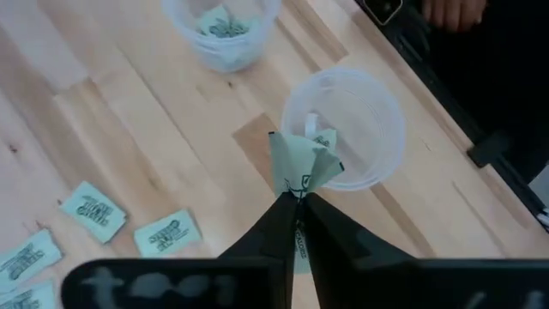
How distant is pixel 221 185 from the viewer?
0.30 m

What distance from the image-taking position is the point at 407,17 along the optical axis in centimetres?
31.4

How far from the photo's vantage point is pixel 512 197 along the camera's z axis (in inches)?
13.07

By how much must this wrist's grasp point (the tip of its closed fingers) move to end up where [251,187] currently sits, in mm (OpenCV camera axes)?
(-37, 14, 193)

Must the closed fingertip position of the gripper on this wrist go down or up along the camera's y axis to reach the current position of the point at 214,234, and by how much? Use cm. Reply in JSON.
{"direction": "down", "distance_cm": 6.2}

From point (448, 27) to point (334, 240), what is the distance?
391mm

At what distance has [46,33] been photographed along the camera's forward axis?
30.8 cm

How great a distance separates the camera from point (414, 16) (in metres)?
0.31

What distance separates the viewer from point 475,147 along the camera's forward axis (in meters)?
0.34

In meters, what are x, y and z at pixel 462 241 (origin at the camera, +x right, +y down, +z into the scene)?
(0.214, 0.097, 0.317)

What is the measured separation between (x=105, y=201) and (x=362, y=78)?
0.28 metres

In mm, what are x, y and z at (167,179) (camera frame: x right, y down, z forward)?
(-116, 24, 295)

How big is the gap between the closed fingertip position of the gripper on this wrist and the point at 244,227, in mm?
198

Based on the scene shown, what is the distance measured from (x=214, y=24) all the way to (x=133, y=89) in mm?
115

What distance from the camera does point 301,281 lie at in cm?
29.1

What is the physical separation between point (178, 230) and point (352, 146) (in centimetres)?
21.1

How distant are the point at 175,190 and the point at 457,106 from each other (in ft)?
1.16

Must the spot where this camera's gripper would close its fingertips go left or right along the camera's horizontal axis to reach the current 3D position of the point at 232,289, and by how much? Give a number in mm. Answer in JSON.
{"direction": "left", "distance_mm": 16}

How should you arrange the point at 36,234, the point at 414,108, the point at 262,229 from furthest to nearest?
the point at 414,108
the point at 36,234
the point at 262,229

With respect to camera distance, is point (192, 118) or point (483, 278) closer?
point (483, 278)

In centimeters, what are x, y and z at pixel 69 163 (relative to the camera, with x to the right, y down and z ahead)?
(-21.6, 0.6, 28.7)

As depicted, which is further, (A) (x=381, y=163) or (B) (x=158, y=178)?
(B) (x=158, y=178)

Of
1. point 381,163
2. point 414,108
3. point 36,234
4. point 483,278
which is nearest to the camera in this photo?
point 483,278

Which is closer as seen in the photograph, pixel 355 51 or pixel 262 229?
pixel 262 229

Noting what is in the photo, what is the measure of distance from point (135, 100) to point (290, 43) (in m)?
0.19

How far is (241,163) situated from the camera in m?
0.30

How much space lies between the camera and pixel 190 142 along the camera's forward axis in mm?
304
